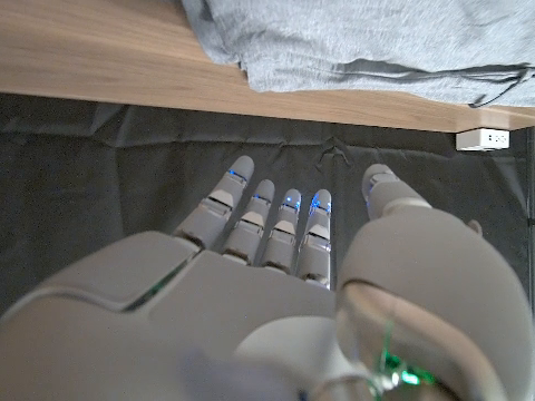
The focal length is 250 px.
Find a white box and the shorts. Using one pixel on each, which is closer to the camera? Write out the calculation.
White box: pixel (488, 137), depth ≈ 67.7 cm
Shorts: pixel (411, 45), depth ≈ 21.6 cm
Depths: 21.6 < 67.7
Answer: shorts
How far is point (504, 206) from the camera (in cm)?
81.4
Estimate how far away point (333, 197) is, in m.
0.54
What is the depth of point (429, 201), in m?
0.67
